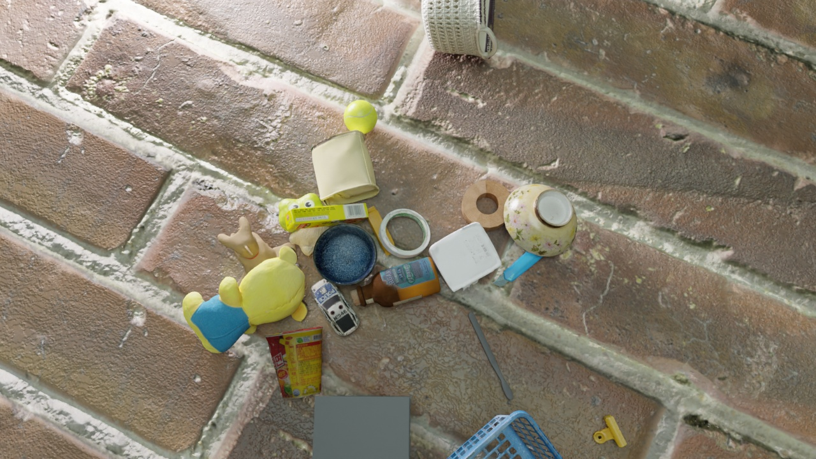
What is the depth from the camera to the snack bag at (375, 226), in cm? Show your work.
Edge pixels: (368, 208), (390, 253)
True size across the view ≈ 9.6 cm
Apparent size = √((390 − 368)² + (253 − 208)²) = 50 px
Focal length ≈ 580 px
Depth = focal length × true size ÷ apparent size = 580 × 9.6 ÷ 50 = 111.4 cm
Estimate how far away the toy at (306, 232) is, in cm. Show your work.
Edge pixels: (307, 193), (307, 256)
True size across the view ≈ 11.7 cm
Apparent size = 256 − 193 = 63 px
Depth = focal length × true size ÷ apparent size = 580 × 11.7 ÷ 63 = 107.7 cm
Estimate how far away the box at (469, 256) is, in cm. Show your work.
Edge pixels: (438, 271), (491, 240)
True size across the view ≈ 11.2 cm
Apparent size = √((491 − 438)² + (271 − 240)²) = 61 px
Depth = focal length × true size ÷ apparent size = 580 × 11.2 ÷ 61 = 106.5 cm
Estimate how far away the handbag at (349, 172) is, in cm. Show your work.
Edge pixels: (336, 135), (354, 202)
True size across the view ≈ 13.3 cm
Apparent size = √((354 − 336)² + (202 − 135)²) = 69 px
Depth = focal length × true size ÷ apparent size = 580 × 13.3 ÷ 69 = 111.8 cm
